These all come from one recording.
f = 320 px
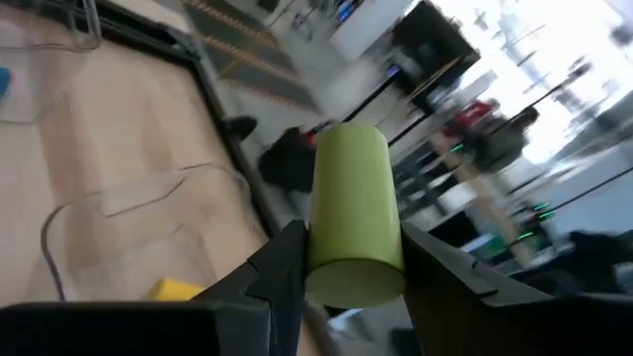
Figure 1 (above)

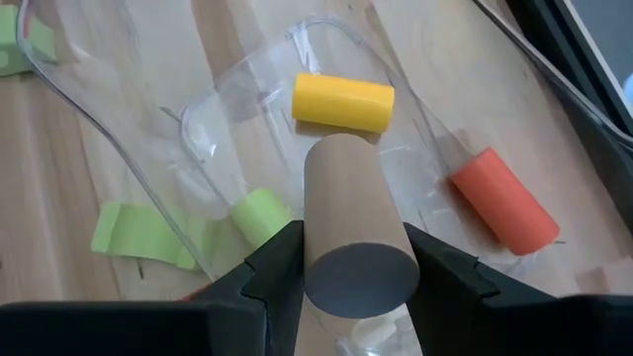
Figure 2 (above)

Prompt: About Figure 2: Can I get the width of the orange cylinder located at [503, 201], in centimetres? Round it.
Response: 3

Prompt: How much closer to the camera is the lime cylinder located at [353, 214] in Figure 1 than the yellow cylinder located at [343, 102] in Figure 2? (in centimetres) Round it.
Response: 10

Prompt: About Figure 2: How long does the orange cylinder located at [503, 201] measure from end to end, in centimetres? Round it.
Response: 6

